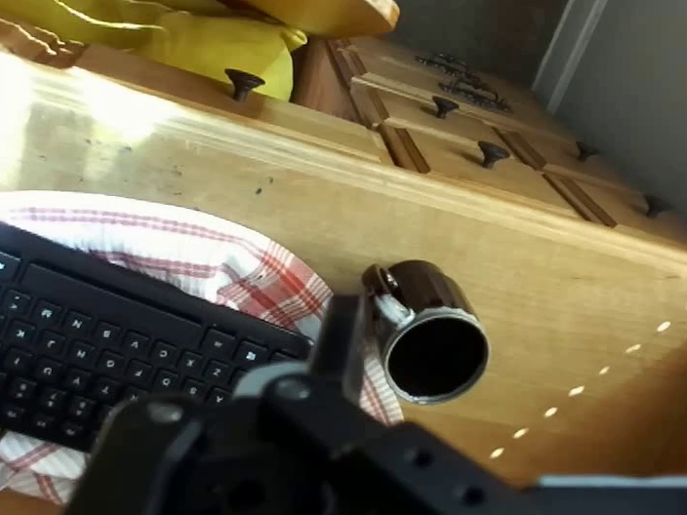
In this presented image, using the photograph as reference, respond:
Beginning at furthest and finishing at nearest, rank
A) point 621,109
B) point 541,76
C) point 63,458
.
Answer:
point 541,76 → point 621,109 → point 63,458

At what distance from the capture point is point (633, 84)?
973 millimetres

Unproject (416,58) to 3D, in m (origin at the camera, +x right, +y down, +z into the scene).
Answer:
(0.110, -0.299, 1.060)

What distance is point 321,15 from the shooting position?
0.51 m

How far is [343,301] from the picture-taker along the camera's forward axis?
149 mm

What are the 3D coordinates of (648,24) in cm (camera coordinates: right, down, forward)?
(43.1, -33.0, 96.9)

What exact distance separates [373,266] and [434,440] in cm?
38.6

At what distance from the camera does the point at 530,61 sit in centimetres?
124.3

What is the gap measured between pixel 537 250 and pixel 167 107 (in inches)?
11.34

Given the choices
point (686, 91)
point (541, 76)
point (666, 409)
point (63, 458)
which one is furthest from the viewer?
point (541, 76)

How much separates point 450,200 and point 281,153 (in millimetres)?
127

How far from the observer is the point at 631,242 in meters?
0.56

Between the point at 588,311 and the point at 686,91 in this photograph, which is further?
the point at 686,91

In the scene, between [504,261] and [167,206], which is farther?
[504,261]

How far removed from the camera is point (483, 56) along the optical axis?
1.23 metres

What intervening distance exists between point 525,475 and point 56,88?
50.3 cm

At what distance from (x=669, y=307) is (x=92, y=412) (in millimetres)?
462

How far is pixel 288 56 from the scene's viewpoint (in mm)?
737

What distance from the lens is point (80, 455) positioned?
535 millimetres

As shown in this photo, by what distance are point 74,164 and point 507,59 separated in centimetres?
93.8

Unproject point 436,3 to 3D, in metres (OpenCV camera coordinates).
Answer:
(0.157, -0.425, 1.179)

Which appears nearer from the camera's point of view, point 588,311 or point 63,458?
point 63,458

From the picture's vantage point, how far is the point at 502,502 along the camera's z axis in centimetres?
8.2
